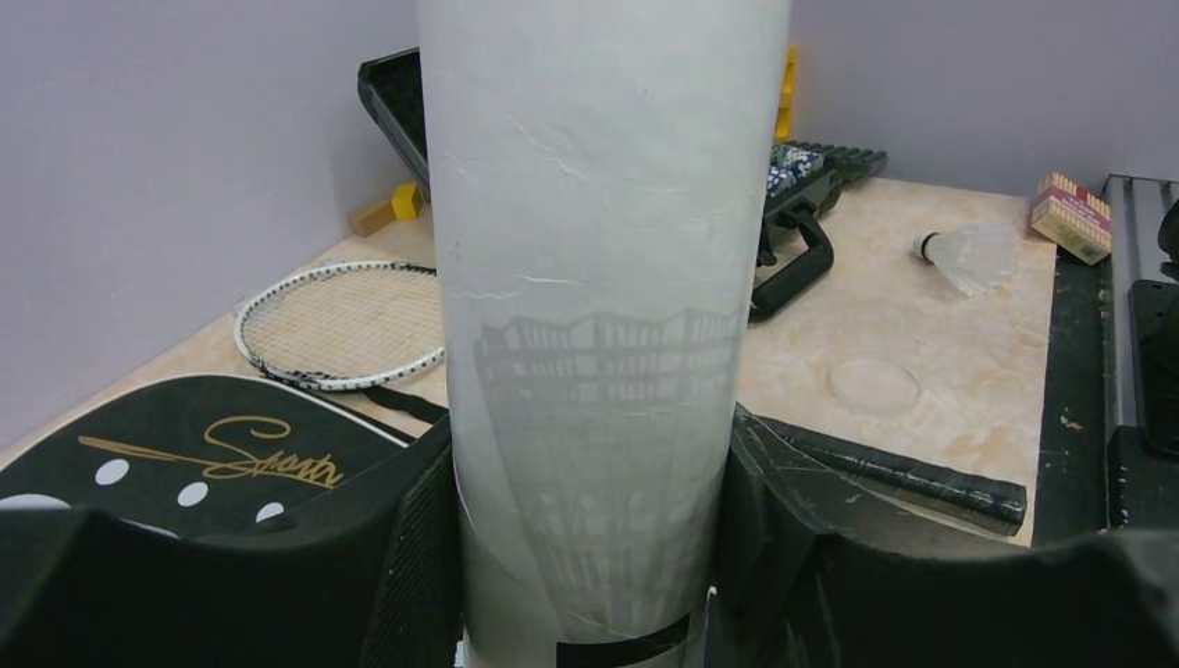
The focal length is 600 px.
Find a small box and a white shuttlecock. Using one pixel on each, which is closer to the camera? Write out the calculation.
Small box: pixel (1069, 212), depth ≈ 56.2 cm
White shuttlecock: pixel (972, 251), depth ≈ 50.6 cm
Compare the depths: 50.6 < 56.2
Closer to the camera: white shuttlecock
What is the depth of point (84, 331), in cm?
51.6
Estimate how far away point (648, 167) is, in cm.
7.7
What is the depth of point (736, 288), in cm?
9.1
